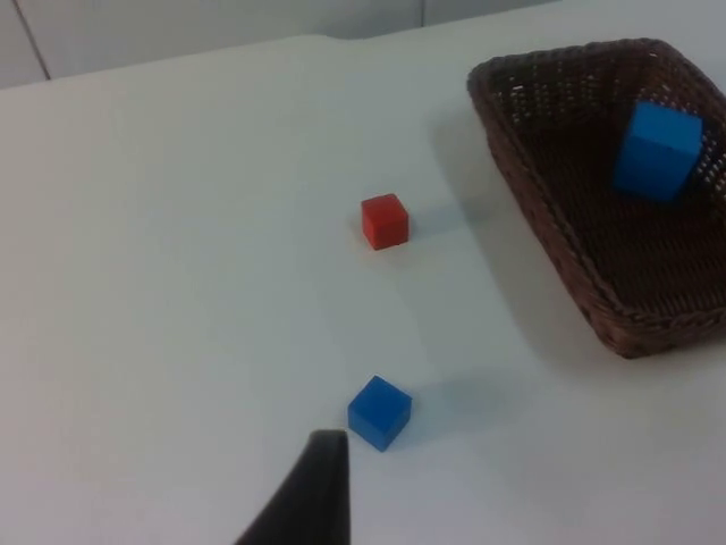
The distance separating the small red cube at (383, 220) and the dark brown wicker basket at (545, 216) is roughly 0.119 m.
The distance separating the point at (425, 391) and the small blue cube at (379, 411) is roughly 0.051 m.
The distance separating the point at (33, 220) and the point at (332, 311) is roughly 0.266 m.
The distance separating the point at (235, 300) and the point at (157, 317) is roughly 0.056 m.
